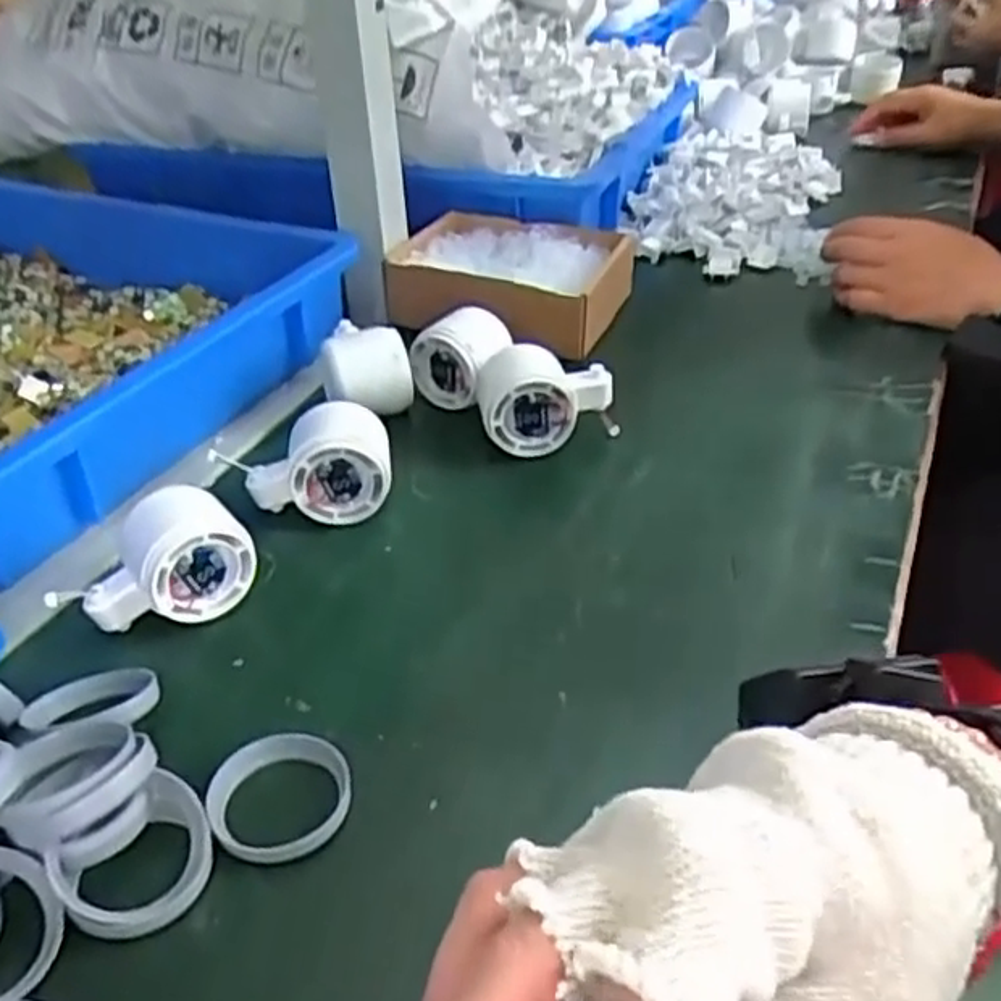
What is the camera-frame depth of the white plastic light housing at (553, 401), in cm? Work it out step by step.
Opposite edges: (476, 401), (613, 401)
Physical size across the line of sight ≈ 8.8 cm
Apparent size = 613 − 476 = 137 px
Focal length ≈ 980 px
Distance from the camera = focal length × physical size / apparent size = 980 × 8.8 / 137 = 62.9 cm
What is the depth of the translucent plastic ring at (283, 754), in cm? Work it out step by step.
Opposite edges: (204, 799), (351, 799)
Physical size across the line of sight ≈ 6.2 cm
Apparent size = 351 − 204 = 147 px
Distance from the camera = focal length × physical size / apparent size = 980 × 6.2 / 147 = 41.3 cm
